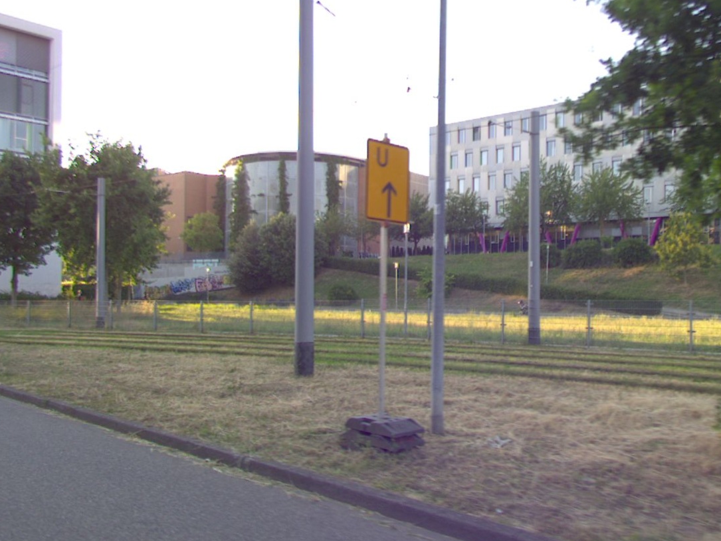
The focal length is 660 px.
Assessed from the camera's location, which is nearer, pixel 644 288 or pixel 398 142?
pixel 398 142

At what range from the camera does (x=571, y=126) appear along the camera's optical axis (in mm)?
5408

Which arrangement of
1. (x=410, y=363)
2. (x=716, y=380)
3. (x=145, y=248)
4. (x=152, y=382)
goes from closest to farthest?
(x=716, y=380) < (x=152, y=382) < (x=410, y=363) < (x=145, y=248)

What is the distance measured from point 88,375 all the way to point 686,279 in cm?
5057

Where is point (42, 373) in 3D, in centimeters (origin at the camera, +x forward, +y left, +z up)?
(1316, 594, -191)

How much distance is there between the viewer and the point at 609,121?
5.15 m

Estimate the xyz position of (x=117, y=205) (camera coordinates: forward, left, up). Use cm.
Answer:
(3579, 1236, 323)

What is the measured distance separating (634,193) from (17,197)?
57.8 meters

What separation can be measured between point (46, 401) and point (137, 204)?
28363 mm

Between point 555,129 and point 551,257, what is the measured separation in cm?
6145

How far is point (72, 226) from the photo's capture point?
113 ft

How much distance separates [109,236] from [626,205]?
53.4 metres

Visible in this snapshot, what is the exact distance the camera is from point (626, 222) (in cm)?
7186

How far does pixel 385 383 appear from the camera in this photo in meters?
9.81

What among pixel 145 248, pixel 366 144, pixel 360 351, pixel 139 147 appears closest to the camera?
pixel 366 144

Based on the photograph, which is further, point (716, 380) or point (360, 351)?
point (360, 351)

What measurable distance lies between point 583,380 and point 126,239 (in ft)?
102

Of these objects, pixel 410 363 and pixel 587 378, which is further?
pixel 410 363

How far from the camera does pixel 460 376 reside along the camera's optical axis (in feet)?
35.6

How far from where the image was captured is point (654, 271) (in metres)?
56.2

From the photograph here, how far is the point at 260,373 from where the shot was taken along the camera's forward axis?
11.9 m

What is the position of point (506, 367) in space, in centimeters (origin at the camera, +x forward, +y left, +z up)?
(1167, -263, -169)

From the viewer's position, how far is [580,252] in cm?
6147
